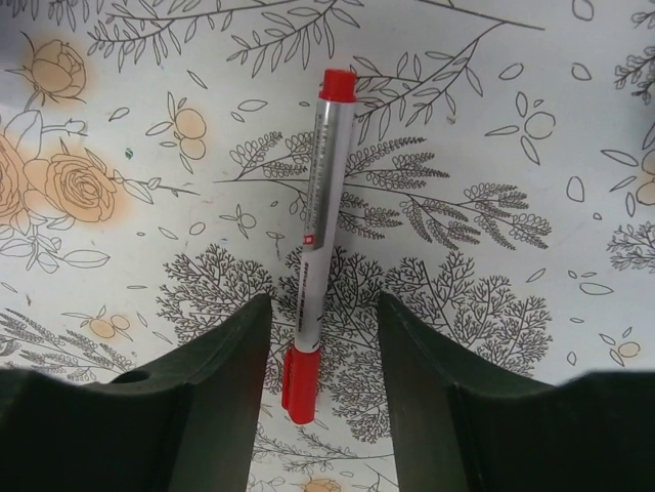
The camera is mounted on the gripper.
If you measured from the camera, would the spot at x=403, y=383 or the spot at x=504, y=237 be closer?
the spot at x=403, y=383

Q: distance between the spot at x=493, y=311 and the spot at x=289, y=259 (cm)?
7.7 cm

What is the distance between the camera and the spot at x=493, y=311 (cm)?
14.7 cm

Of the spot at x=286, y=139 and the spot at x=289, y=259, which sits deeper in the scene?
the spot at x=289, y=259

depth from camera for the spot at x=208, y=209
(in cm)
14.2 cm

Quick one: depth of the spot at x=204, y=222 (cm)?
14.5 cm

